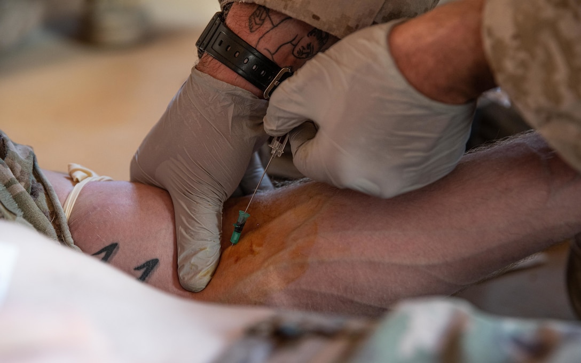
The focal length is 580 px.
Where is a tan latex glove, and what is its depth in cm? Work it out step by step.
Pixel: (202, 164)
Edge pixels: (185, 288), (214, 79)
Apparent size = √((214 - 185)² + (288 - 79)²) = 211 px
Real size ≈ 16.2 cm
Depth = focal length × real size / apparent size = 580 × 16.2 / 211 = 44.5 cm
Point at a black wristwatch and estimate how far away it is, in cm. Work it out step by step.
Pixel: (241, 56)
Edge pixels: (204, 30), (279, 83)
Apparent size = √((279 - 204)² + (83 - 30)²) = 92 px
Real size ≈ 6.9 cm
Depth = focal length × real size / apparent size = 580 × 6.9 / 92 = 43.5 cm
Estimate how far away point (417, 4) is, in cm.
41.4
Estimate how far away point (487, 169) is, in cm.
38.0
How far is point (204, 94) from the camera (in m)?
0.446
